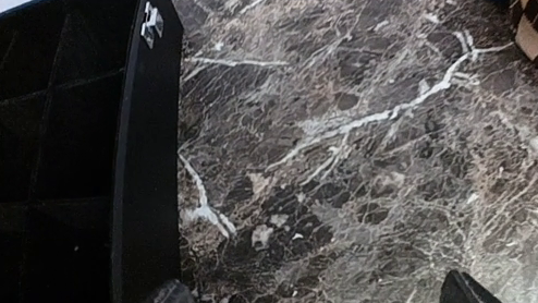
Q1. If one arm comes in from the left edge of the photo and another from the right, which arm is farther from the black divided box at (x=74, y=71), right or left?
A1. Right.

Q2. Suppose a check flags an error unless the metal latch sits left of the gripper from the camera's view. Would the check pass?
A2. Yes.

